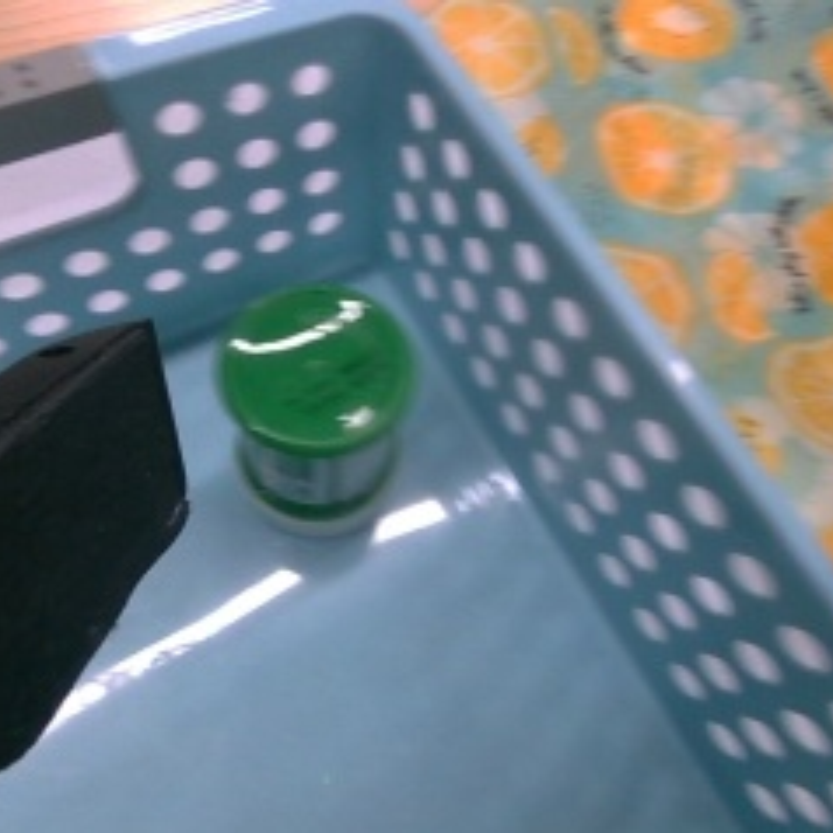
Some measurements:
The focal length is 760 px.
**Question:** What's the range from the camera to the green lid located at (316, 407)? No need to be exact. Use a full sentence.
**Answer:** The distance from the camera to the green lid located at (316, 407) is 151mm.

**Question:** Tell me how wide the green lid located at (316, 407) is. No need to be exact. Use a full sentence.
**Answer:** To fit around the green lid located at (316, 407), the fingers should spread 37mm.

